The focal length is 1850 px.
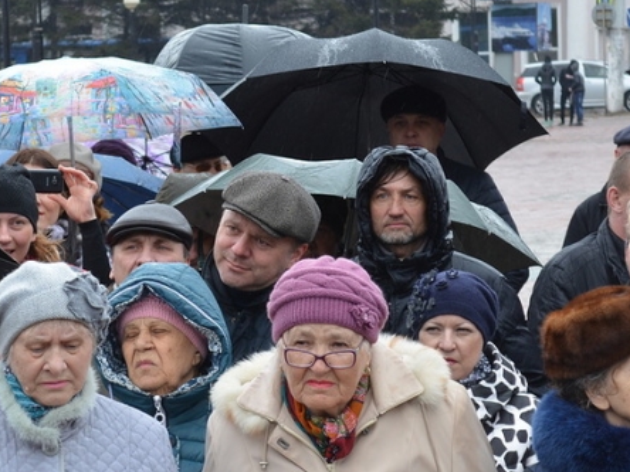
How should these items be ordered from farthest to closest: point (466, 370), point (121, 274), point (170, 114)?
point (170, 114) > point (121, 274) > point (466, 370)

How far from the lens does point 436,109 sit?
7591 mm

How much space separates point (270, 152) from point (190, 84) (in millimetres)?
540

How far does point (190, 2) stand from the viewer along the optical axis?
54197 mm

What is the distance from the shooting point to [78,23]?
2125 inches

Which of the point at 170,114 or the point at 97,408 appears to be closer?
the point at 97,408

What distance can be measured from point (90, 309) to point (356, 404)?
68 centimetres

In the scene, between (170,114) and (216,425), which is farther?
(170,114)

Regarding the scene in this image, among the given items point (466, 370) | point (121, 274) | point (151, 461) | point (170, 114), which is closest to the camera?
point (151, 461)

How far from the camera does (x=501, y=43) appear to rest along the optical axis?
66.5 m

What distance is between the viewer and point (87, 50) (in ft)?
174

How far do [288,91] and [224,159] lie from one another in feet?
1.65

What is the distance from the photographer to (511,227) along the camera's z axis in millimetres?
7201

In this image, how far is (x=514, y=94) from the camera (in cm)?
842

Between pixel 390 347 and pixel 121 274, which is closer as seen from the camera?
pixel 390 347

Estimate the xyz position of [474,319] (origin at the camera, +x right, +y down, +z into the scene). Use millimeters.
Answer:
(410, 215, 4825)

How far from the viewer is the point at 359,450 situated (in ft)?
14.0

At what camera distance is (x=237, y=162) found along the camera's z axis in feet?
28.4

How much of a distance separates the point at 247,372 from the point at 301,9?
50.3m

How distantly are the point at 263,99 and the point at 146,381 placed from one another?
3.91 metres

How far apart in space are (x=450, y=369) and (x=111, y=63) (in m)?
4.06

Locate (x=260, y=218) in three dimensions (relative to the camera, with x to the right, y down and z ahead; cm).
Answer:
(-16, -5, 549)

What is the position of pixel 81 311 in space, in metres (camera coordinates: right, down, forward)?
(-0.51, 0.16, 3.99)
